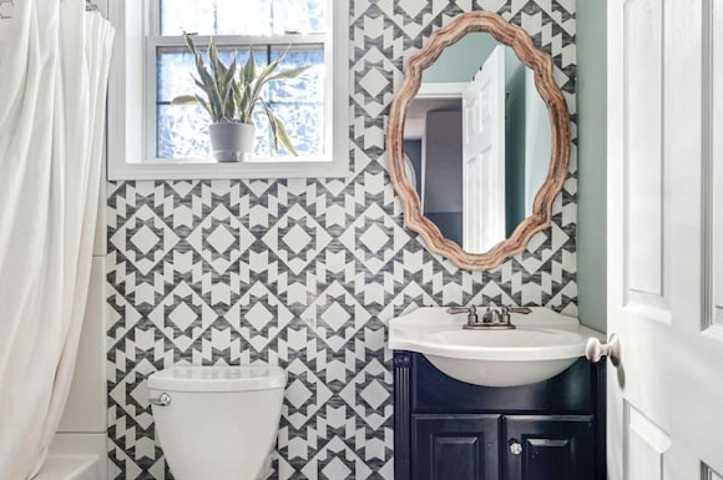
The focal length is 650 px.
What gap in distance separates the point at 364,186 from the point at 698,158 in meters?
1.41

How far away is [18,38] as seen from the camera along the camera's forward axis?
1.81 metres

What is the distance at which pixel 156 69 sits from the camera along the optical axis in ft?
8.03

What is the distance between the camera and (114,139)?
7.40ft

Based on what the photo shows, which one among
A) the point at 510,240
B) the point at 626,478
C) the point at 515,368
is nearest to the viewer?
the point at 626,478

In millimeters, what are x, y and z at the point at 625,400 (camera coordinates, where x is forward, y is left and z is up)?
(1222, -501, -306)

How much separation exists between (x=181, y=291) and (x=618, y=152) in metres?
1.53

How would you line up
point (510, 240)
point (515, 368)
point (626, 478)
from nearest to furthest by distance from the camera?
point (626, 478) < point (515, 368) < point (510, 240)

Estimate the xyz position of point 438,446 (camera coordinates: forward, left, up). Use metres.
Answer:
(1.72, -0.21, -0.55)

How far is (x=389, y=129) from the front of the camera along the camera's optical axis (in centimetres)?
220

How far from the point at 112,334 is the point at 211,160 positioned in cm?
71

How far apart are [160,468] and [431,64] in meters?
1.67

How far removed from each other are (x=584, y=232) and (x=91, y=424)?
1.78 m

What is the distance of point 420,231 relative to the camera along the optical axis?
218cm

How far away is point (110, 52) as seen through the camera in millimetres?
2182

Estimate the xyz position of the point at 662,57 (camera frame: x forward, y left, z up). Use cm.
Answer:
(104, -49, 29)

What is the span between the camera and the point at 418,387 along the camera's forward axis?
1.76 metres

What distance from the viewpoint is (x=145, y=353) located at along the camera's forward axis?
2248 millimetres

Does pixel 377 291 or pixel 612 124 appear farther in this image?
pixel 377 291

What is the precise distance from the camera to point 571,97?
2.19 meters

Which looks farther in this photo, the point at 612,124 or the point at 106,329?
the point at 106,329

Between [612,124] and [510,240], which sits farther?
[510,240]

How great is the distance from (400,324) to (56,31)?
4.49 ft
